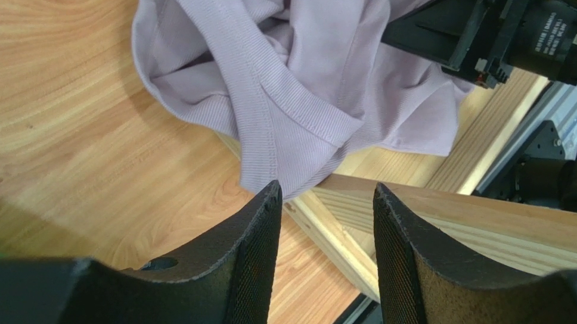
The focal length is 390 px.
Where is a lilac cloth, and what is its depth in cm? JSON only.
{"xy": [266, 65], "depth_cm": 27.1}
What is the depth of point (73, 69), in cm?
26.3
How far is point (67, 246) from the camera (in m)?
0.26
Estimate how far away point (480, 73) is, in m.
0.30
